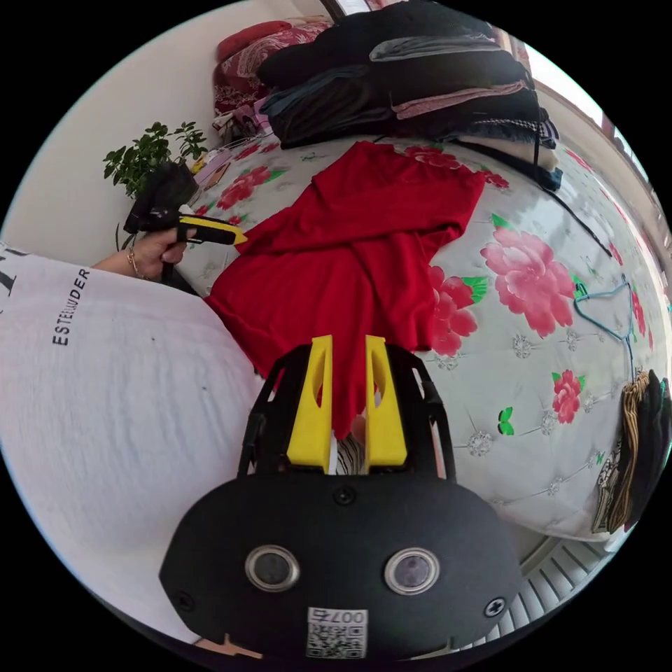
Input: Compute the norm of the vector from the spot at pixel <348, 251> to the spot at pixel <278, 228>.
(1) 0.072 m
(2) 0.158 m
Output: 2
Input: Given the spot at pixel <484, 309> and the spot at pixel <360, 217>, return the one closer to the camera.
(1) the spot at pixel <360, 217>
(2) the spot at pixel <484, 309>
Output: 2
Input: Distance of the spot at pixel <278, 228> from the lens?
(1) 0.034 m
(2) 0.155 m
(3) 0.072 m
(4) 0.331 m
Output: 4
Input: I'd like the distance from the camera to the spot at pixel <406, 332>.
(1) 1.362 m
(2) 0.736 m
(3) 0.215 m
(4) 0.397 m
Output: 3
Input: Tell me the distance between the camera and the spot at pixel <325, 238>.
(1) 0.302 m
(2) 0.808 m
(3) 0.494 m
(4) 0.184 m
Output: 1
